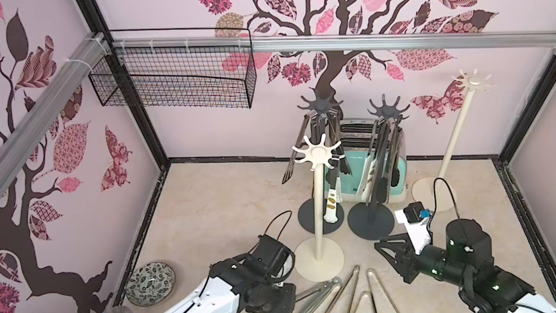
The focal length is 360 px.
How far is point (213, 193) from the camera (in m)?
1.148
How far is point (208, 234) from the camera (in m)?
1.045
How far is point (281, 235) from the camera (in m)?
0.774
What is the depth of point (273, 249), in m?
0.660
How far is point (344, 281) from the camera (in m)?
0.948
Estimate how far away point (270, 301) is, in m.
0.693
